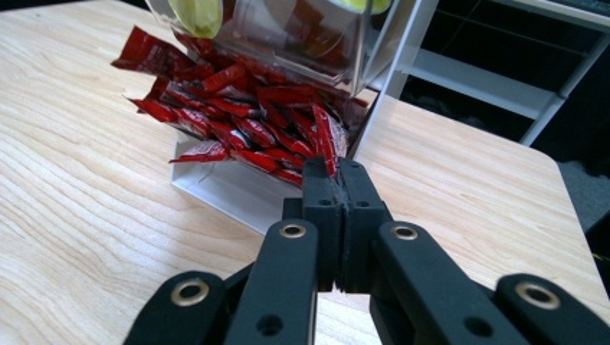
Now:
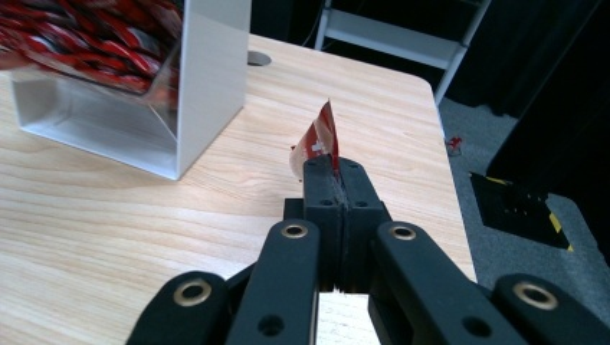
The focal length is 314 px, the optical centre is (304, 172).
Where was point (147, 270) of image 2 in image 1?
out of view
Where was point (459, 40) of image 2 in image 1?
[556, 91]
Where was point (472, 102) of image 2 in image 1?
[562, 157]
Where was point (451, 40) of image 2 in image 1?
[545, 90]
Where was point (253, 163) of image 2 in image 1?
hidden
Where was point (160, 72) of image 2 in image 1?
hidden
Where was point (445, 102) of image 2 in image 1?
hidden
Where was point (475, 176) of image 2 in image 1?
hidden
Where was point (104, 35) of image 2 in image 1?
[289, 129]
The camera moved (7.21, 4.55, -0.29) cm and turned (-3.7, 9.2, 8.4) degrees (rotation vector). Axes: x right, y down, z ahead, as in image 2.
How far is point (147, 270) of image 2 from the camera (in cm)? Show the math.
Match in image 1: out of view, so can't triangulate
Depth ≈ 17.8 cm
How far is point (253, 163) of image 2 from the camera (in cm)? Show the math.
Match in image 1: hidden, so can't triangulate
Depth ≈ 26.2 cm
